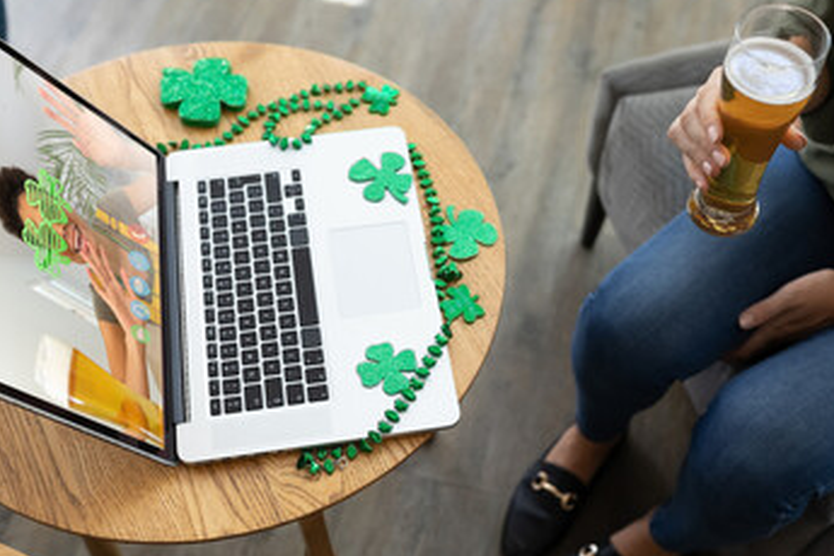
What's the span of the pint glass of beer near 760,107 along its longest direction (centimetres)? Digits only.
19.7

